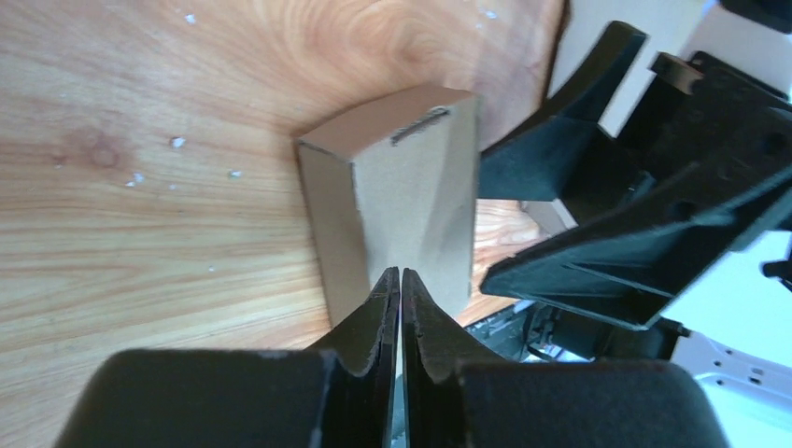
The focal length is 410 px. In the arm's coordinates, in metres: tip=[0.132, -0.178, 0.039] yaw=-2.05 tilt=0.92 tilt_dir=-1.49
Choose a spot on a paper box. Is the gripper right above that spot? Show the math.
Paper box: at (402, 196)
Spot straight below the gripper: (375, 263)
Offset right in the picture ≈ 0.015 m
Offset up in the picture ≈ 0.023 m
Picture right, in the arm's axes = (cos(yaw), sin(yaw)) = (cos(-2.05), sin(-2.05)) = (-0.461, -0.887)
Picture up, in the arm's axes = (-sin(yaw), cos(yaw)) = (0.887, -0.461)
Move = offset right · picture right + offset up · picture up = 0.015 · (-0.461, -0.887) + 0.023 · (0.887, -0.461) = (0.013, -0.024) m
New position = tip + move = (0.132, -0.178) + (0.013, -0.024) = (0.145, -0.202) m
Length of the move = √(0.013² + (-0.024)²) = 0.027 m
Lined up (within 0.02 m)? 0.027 ≥ 0.02, so no
